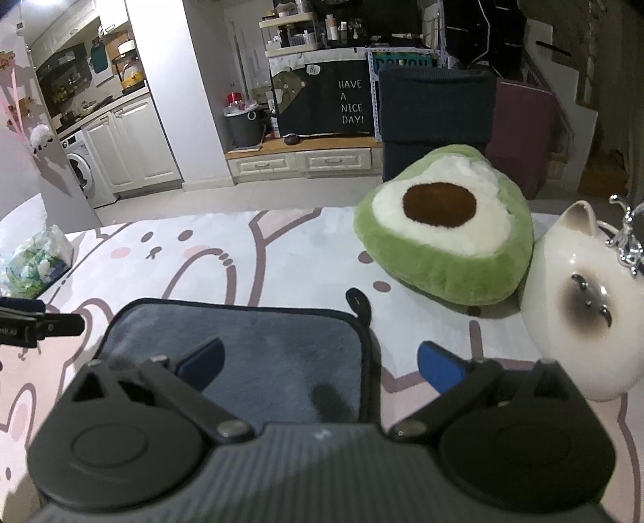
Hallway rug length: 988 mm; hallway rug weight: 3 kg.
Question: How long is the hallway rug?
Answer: 988 mm

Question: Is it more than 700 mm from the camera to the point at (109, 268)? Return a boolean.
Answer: false

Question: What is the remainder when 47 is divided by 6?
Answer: The remainder is 5.

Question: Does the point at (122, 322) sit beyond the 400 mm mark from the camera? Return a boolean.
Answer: false

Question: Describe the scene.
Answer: A table with a cartoon-patterned white cover holds a dark grey mat, an avocado plush and a shiny white cat-like object. Behind it is a home interior with a kitchen area, white cabinets and a washing machine. Parts of a black gripper fill the bottom of the view.

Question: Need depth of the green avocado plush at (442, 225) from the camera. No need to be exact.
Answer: around 224 mm

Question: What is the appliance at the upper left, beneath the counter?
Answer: It is a white front-loading washing machine.

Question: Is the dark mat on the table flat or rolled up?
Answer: Lying flat

